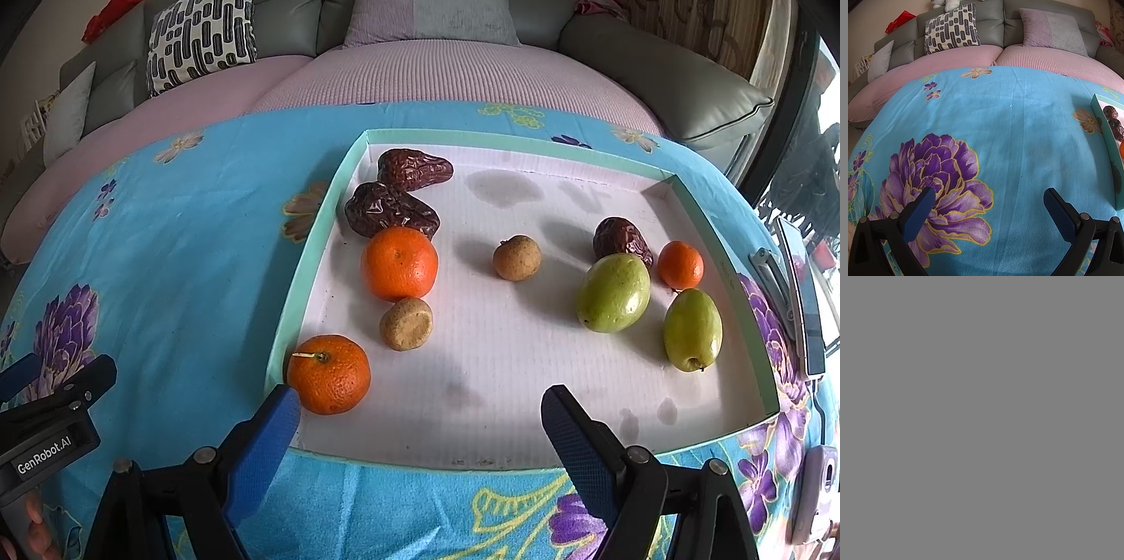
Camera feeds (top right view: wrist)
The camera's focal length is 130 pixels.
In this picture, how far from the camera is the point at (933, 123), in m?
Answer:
0.222m, roughly.
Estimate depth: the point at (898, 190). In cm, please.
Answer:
Estimated at 14.4cm.
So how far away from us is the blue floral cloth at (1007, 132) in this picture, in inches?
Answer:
Approximately 7.5in.
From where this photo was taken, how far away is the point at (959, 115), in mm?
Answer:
226mm or so.
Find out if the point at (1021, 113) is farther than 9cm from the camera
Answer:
yes
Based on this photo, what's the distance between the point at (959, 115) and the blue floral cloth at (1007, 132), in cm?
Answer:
Roughly 9.2cm.
